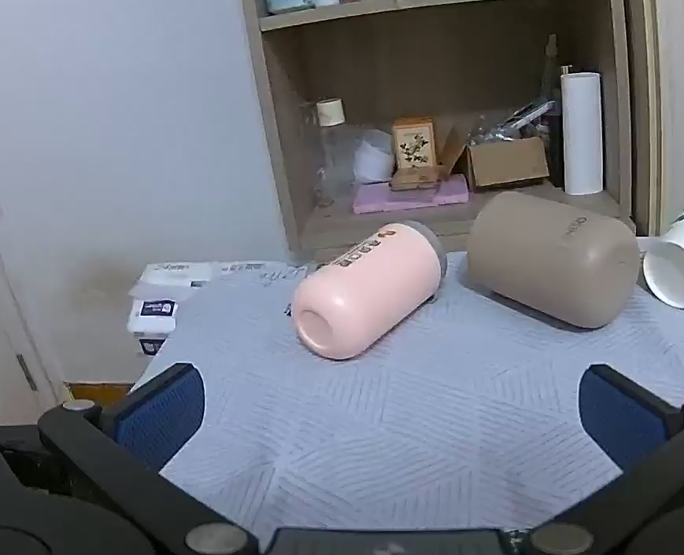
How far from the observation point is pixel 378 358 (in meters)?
0.387

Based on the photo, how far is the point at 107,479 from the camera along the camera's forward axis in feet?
0.245

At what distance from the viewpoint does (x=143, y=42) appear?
108.5 centimetres

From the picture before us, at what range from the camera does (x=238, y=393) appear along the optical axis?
373mm

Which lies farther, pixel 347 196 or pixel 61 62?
pixel 61 62

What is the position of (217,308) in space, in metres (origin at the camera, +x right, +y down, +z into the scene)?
(-0.105, 0.027, 0.490)

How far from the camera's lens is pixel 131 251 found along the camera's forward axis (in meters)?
1.305

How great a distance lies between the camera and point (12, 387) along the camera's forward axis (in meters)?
1.332

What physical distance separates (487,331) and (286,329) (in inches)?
5.81

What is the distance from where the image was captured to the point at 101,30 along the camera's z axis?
107.9 cm

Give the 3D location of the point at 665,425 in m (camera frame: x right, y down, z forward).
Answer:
(0.061, 0.030, 0.098)

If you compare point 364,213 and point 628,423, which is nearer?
point 628,423

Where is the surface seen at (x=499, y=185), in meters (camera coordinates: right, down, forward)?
(0.241, -0.141, 0.873)

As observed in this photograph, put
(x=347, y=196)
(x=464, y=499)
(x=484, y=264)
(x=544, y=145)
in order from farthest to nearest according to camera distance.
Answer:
(x=347, y=196), (x=544, y=145), (x=484, y=264), (x=464, y=499)

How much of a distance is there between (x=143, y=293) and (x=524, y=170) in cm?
68.5

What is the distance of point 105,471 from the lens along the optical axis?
7.7 cm

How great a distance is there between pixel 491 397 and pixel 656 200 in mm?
508

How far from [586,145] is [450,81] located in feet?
0.971

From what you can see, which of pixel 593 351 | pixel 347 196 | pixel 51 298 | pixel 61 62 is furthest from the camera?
pixel 51 298

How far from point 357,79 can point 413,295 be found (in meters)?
0.682

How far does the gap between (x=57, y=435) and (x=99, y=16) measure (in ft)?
4.011

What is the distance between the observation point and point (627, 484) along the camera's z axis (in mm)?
69
